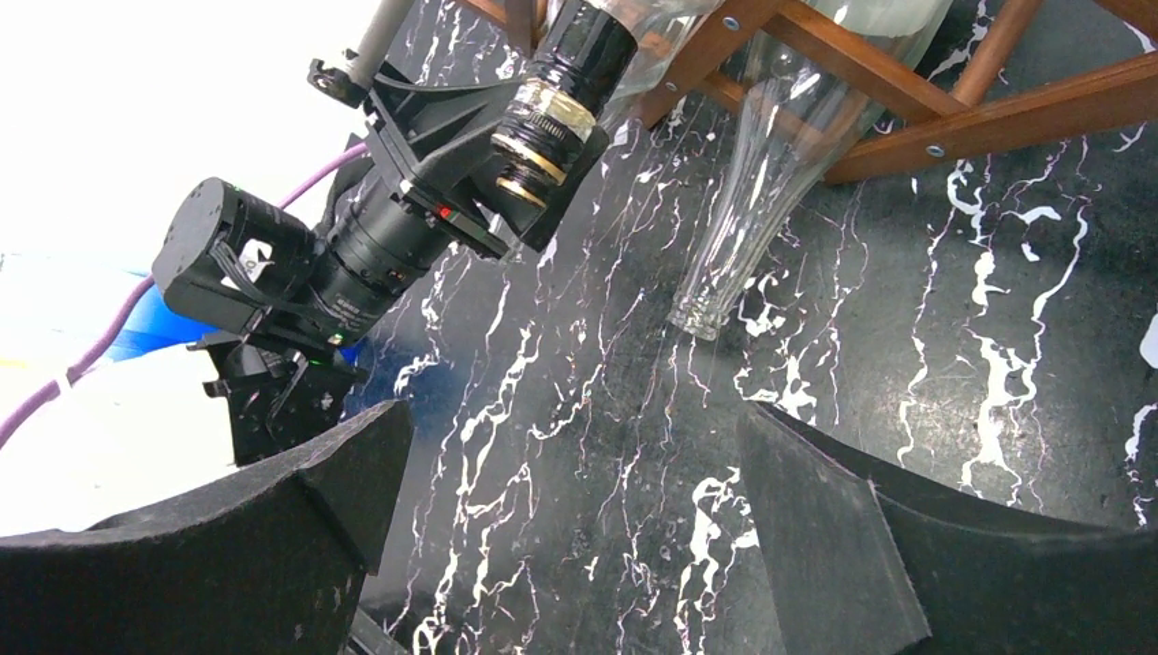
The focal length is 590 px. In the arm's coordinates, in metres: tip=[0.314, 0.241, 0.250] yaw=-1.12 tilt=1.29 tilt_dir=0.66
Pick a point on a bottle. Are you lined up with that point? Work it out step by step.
Bottle: pixel (806, 115)
Where the gripper would land if it went straight down: (820, 482)
Offset right in the picture ~ 0.042 m (measured parallel to the ground, though from here the point appears left of the landing spot)
Offset up in the picture ~ 0.161 m
Picture right, in the arm's axes = (cos(yaw), sin(yaw)) = (cos(-1.12), sin(-1.12)) = (0.436, -0.900)
Picture up, in the arm's axes = (-sin(yaw), cos(yaw)) = (0.900, 0.436)
Move = offset right * picture right + offset up * picture up = 0.042 * (0.436, -0.900) + 0.161 * (0.900, 0.436) = (0.163, 0.032) m
New position = tip + move = (0.314, 0.241) + (0.163, 0.032) = (0.477, 0.273) m
Distance to move = sqrt(0.163**2 + 0.032**2) = 0.166 m
Lined up (within 0.02 m)? 0.166 >= 0.02, so no
